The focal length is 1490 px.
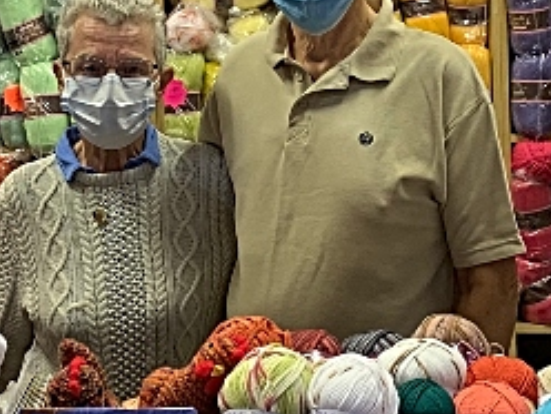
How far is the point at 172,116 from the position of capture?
3787mm

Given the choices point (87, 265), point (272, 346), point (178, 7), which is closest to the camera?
point (272, 346)

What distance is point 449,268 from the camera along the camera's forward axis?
8.37 feet

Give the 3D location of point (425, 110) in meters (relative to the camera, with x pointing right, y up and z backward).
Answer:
(0.25, 0.16, -2.49)

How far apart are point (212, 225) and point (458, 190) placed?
0.42m

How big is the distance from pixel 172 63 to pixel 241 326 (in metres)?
1.93

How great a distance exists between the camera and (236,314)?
245cm

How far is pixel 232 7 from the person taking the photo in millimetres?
3861

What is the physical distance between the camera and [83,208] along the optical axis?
95.4 inches

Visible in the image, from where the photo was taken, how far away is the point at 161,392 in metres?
1.80

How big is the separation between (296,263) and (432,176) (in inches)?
10.4

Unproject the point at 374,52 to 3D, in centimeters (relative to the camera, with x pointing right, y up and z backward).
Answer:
(17, 26, -253)

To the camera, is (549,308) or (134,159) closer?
(134,159)

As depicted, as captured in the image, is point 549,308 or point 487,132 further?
point 549,308

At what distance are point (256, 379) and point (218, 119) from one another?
3.24 feet

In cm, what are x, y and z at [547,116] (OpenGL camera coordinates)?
(71, 23, -389)

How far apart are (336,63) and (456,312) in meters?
0.47

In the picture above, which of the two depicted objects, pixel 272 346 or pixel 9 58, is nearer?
pixel 272 346

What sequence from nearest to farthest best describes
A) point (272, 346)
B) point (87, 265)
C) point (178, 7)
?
point (272, 346) → point (87, 265) → point (178, 7)

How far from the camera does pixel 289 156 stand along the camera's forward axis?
8.12 feet

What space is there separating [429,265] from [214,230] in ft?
1.20

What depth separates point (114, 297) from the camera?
2.38 m

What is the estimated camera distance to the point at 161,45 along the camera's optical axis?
2.48 metres
